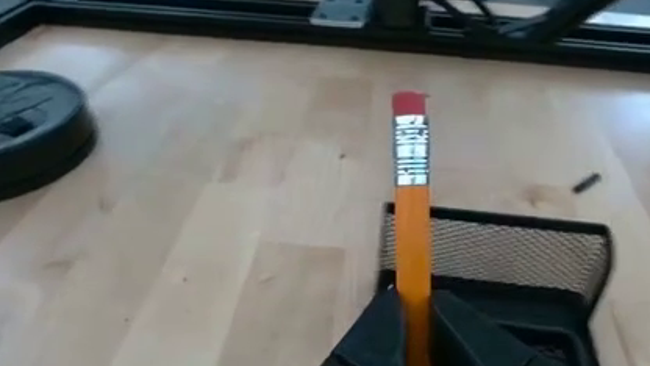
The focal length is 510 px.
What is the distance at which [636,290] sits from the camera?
0.26 metres

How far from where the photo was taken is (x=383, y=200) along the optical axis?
31.9cm

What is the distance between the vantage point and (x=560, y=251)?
0.23m

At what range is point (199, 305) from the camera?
0.25m

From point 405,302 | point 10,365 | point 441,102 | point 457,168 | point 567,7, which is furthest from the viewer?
point 567,7

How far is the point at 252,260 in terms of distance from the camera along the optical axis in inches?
10.95

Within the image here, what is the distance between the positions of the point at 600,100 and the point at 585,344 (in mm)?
280

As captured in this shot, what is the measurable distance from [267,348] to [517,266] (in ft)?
0.42

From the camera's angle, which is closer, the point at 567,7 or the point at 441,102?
the point at 441,102

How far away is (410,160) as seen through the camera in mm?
104

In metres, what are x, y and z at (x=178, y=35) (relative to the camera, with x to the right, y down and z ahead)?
(-0.145, -0.147, 0.532)

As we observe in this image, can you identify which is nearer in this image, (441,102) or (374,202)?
(374,202)

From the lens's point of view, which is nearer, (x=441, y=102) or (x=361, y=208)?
(x=361, y=208)

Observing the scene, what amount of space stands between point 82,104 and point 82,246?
11.8 cm

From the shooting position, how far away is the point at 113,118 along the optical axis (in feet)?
1.32

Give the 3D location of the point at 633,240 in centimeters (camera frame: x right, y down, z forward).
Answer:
(18.5, 3.4, 28.6)

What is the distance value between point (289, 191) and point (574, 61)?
32.9 centimetres

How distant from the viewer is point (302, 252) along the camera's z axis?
282 millimetres

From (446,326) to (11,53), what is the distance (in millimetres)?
529

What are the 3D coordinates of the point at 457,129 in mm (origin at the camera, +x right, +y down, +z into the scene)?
(103, -41, 388)

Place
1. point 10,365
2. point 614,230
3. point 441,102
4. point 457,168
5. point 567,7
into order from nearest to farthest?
point 10,365 < point 614,230 < point 457,168 < point 441,102 < point 567,7

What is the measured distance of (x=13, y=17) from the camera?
0.52 metres

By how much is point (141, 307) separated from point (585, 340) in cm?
21.5
